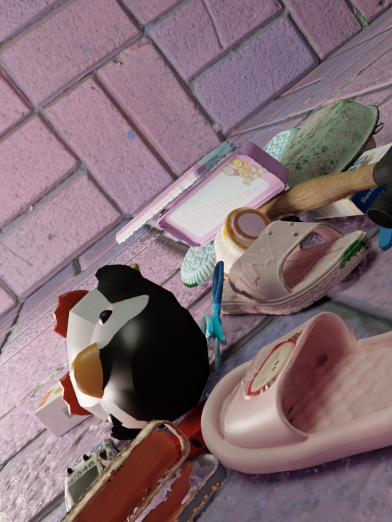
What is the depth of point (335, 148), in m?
0.812
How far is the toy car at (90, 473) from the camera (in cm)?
55.2
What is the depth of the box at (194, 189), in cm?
80.0
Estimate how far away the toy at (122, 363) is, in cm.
56.1
